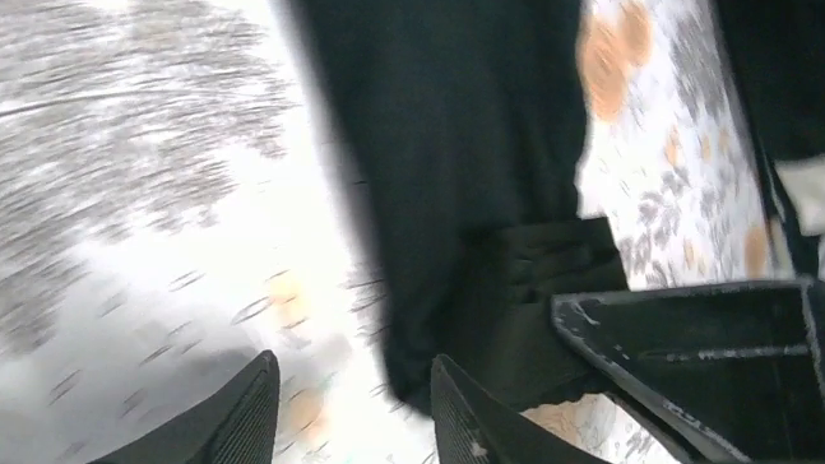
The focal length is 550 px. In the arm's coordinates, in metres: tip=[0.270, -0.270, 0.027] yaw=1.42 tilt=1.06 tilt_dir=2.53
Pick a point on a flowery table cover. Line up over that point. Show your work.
Flowery table cover: at (89, 237)
Spot straight below the gripper: (318, 357)
Offset right in the image: about -0.063 m
Offset up in the image: about 0.031 m
Image right, in the arm's axes = (cos(yaw), sin(yaw)) = (cos(1.42), sin(1.42)) = (0.150, 0.989)
Image up, in the arm's axes = (-sin(yaw), cos(yaw)) = (-0.989, 0.150)
Move = offset right * image right + offset up * image up = -0.063 * (0.150, 0.989) + 0.031 * (-0.989, 0.150) = (-0.040, -0.058) m
Target = tip + move = (0.270, -0.270) + (-0.040, -0.058) = (0.230, -0.328) m
Length of the move = sqrt((-0.040)^2 + (-0.058)^2) = 0.070 m
Lined up before moving (within 0.02 m)? 0.070 >= 0.02, so no
